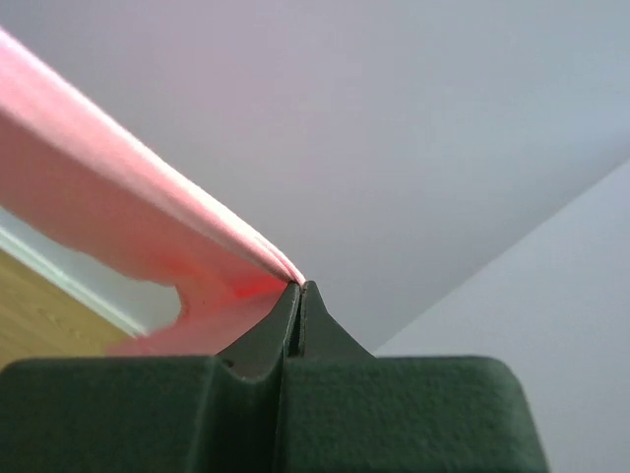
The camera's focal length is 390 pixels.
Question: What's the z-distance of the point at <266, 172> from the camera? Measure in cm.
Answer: The camera is 62.4 cm from the point at <266, 172>.

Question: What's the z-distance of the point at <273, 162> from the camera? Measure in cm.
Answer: The camera is 61.5 cm from the point at <273, 162>.

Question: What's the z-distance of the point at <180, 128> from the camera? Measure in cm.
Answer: The camera is 60.5 cm from the point at <180, 128>.

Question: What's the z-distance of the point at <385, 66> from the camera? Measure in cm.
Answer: The camera is 53.3 cm from the point at <385, 66>.

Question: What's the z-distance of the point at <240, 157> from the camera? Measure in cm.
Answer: The camera is 61.7 cm from the point at <240, 157>.

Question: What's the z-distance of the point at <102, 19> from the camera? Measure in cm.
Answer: The camera is 54.1 cm from the point at <102, 19>.

